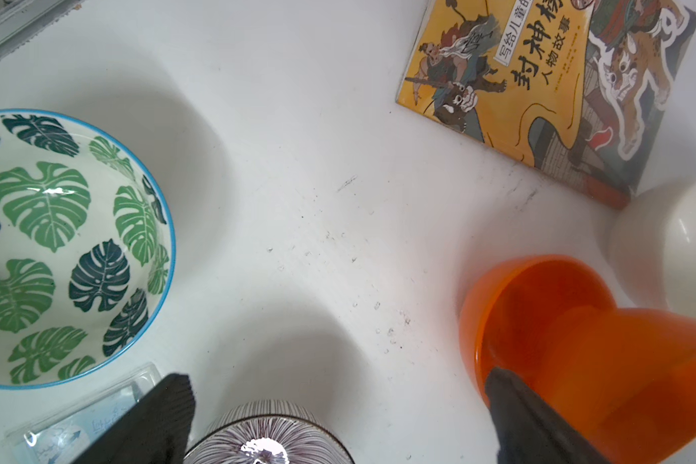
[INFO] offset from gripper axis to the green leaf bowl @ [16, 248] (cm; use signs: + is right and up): -18.3, -2.3
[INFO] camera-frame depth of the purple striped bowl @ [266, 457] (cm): 22.3
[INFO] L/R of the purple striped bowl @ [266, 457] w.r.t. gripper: left
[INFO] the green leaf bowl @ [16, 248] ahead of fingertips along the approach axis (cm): 9.6
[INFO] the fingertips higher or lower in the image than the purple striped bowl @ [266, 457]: higher
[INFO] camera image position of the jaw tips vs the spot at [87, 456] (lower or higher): higher
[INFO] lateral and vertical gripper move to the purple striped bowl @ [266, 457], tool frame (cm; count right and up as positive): -4.9, -15.7
